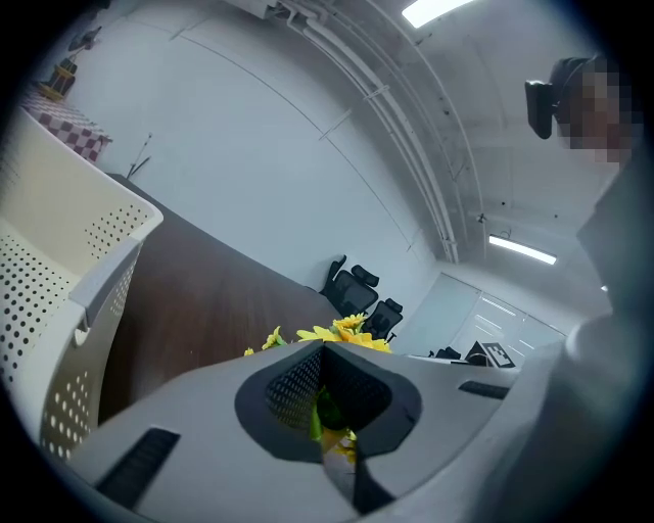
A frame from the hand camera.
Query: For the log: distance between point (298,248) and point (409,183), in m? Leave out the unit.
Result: 2.187
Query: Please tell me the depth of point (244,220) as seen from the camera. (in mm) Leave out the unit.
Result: 1492
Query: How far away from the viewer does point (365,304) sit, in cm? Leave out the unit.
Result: 154.5
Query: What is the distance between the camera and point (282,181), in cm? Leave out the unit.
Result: 153.0
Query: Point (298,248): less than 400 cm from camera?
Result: yes
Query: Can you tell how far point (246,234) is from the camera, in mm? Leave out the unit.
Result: 1546
